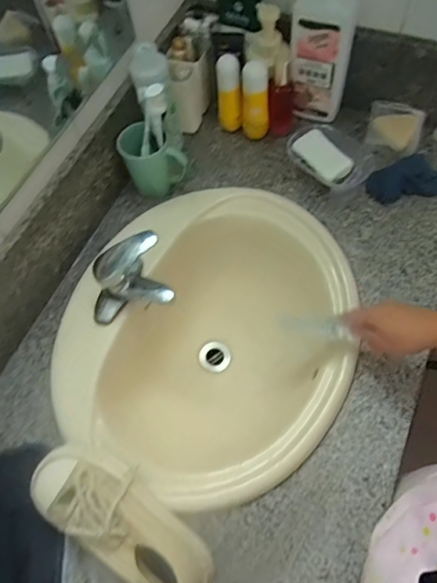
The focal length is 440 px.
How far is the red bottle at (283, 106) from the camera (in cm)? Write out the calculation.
Opposite edges: (281, 86), (282, 137)
Real size ≈ 9.5 cm
Size in the image = √((282 − 281)² + (137 − 86)²) = 51 px
Depth = focal length × real size / size in the image = 440 × 9.5 / 51 = 82.0 cm
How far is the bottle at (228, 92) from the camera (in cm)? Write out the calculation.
Opposite edges: (227, 53), (231, 133)
Real size ≈ 14.8 cm
Size in the image = √((231 − 227)² + (133 − 53)²) = 80 px
Depth = focal length × real size / size in the image = 440 × 14.8 / 80 = 81.4 cm
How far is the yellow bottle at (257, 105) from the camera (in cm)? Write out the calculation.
Opposite edges: (255, 60), (255, 140)
Real size ≈ 14.4 cm
Size in the image = 140 − 60 = 80 px
Depth = focal length × real size / size in the image = 440 × 14.4 / 80 = 79.2 cm
